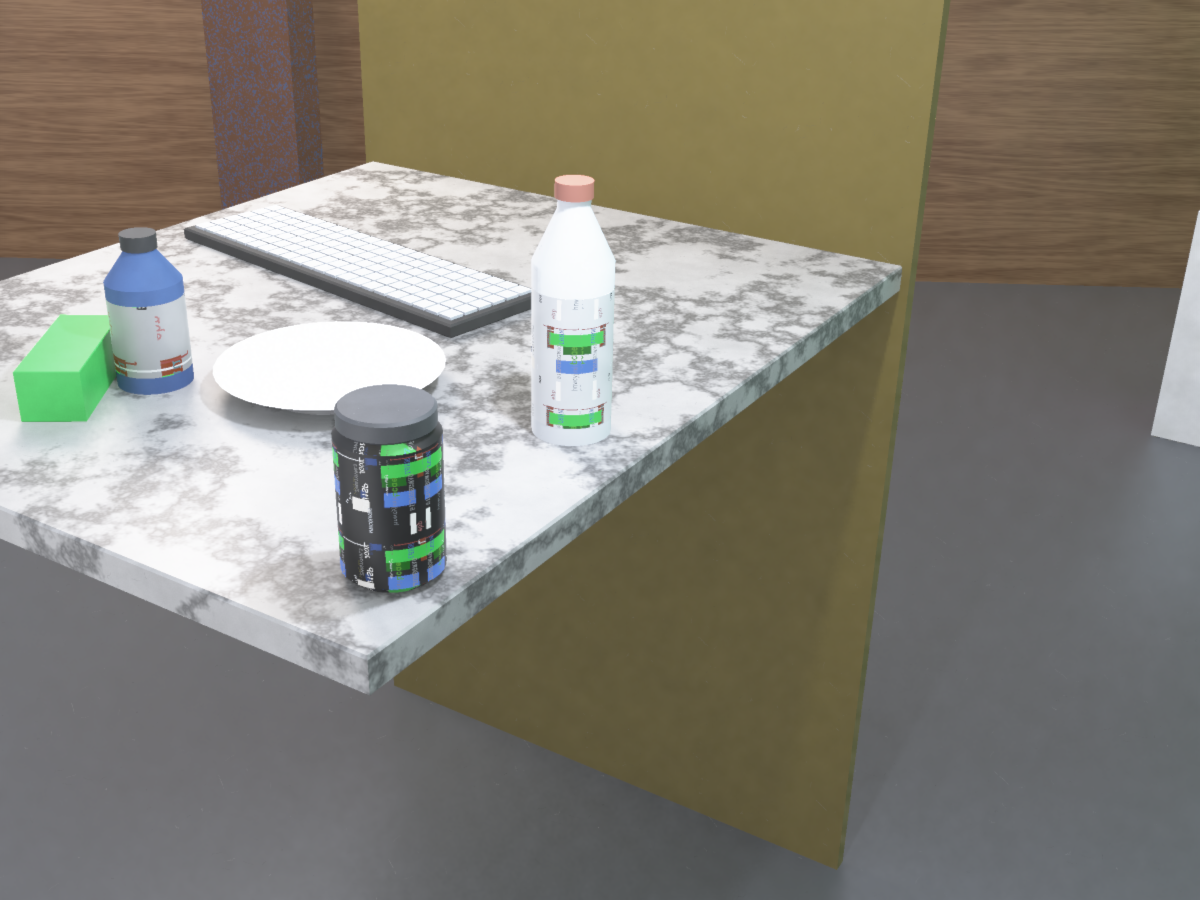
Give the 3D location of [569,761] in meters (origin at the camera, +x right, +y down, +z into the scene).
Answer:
(-0.046, 0.470, 2.130)

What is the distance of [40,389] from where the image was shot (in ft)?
3.745

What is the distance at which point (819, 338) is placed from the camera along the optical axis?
1.392m

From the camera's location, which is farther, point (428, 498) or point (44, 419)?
point (44, 419)

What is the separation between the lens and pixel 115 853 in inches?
76.11

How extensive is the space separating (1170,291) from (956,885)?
2.697m

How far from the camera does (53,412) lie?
115.1 cm

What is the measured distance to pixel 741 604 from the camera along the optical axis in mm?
1851

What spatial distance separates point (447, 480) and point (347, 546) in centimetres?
16.7

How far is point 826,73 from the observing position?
1522 millimetres

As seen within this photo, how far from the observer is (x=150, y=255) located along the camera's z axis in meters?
1.176

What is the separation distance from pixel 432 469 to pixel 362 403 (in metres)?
0.061

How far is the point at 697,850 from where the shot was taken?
1.962 metres

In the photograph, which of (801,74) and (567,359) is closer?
(567,359)

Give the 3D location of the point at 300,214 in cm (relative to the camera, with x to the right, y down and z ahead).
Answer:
(-34.5, -27.1, 162.6)

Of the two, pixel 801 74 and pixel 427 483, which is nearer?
pixel 427 483

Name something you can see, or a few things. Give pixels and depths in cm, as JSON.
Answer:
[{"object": "plate", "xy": [325, 364], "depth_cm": 126.4}, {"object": "jar", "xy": [389, 487], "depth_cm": 89.0}]

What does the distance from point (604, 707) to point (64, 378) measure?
1105 millimetres
